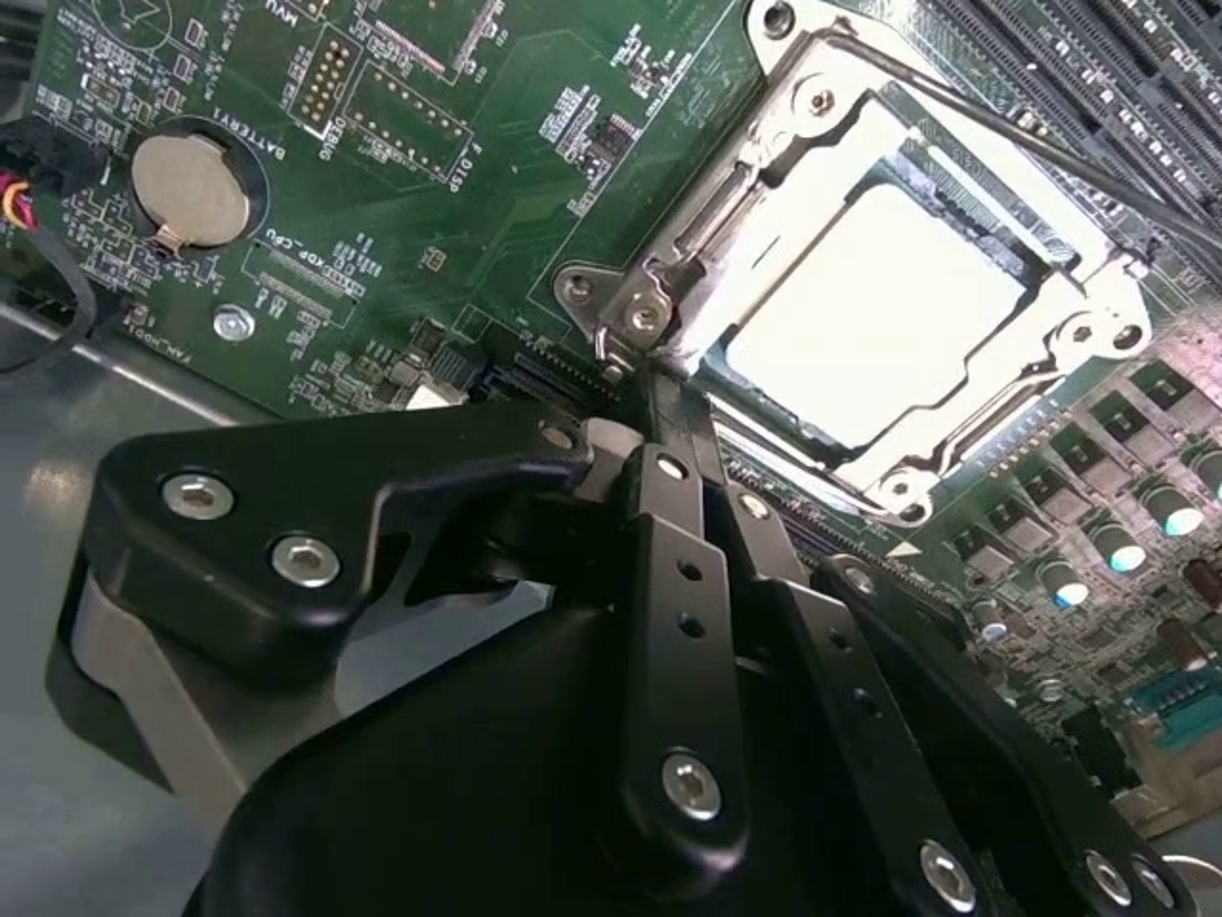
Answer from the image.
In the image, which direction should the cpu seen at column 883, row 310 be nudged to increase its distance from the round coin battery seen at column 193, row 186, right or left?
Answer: right
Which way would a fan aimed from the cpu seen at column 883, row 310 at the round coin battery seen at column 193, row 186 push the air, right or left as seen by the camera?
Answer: left
